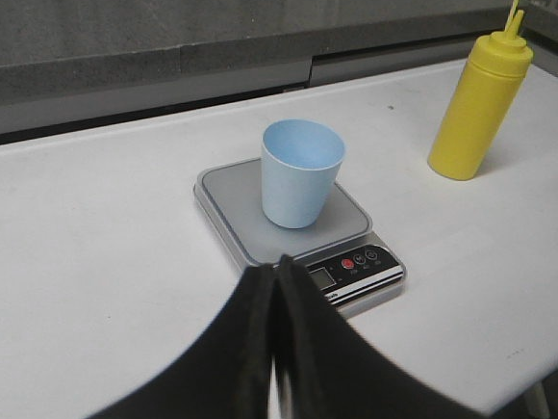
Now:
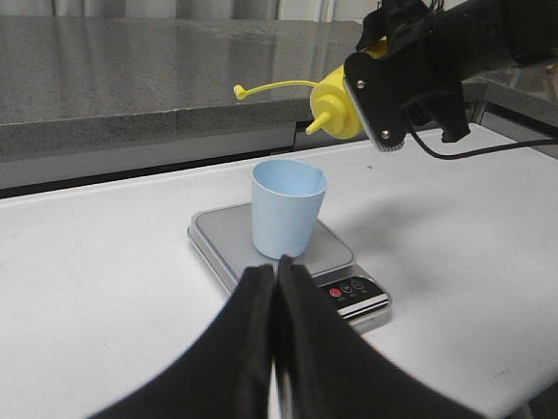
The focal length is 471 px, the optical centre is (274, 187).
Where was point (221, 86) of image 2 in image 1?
[230, 12]
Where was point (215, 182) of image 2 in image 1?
[224, 126]
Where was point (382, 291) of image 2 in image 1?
[397, 262]
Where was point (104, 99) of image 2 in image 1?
[100, 32]
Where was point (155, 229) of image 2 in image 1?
[159, 184]
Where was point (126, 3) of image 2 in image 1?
out of view
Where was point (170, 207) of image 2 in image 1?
[176, 157]
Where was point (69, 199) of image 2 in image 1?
[68, 146]
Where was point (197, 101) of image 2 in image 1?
[204, 34]
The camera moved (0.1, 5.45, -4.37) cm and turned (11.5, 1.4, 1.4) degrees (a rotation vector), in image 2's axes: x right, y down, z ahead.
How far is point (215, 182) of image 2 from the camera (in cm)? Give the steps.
In image 1: (224, 126)
Lens distortion: small
With the camera's turn undone = (224, 126) rotated by (-11.5, -1.4, -1.4) degrees = (212, 222)
Disparity in y = 222 − 182 = 40 px
Pixels from centre = 222 − 187 = 35 px
Depth = (focal length × move down − pixels from centre × move ahead) / disparity = (471 × 5.45 − 35 × (-4.37)) / 40 = (2566.95 − (-152.95)) / 40 = 2719.9 / 40 = 68.0 cm
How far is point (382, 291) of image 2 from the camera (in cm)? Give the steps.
In image 1: (397, 262)
Lens distortion: small
With the camera's turn undone = (397, 262) rotated by (-11.5, -1.4, -1.4) degrees = (394, 360)
Disparity in y = 360 − 291 = 69 px
Pixels from centre = 360 − 187 = 173 px
Depth = (focal length × move down − pixels from centre × move ahead) / disparity = (471 × 5.45 − 173 × (-4.37)) / 69 = (2566.95 − (-756.01)) / 69 = 3322.96 / 69 = 48.2 cm
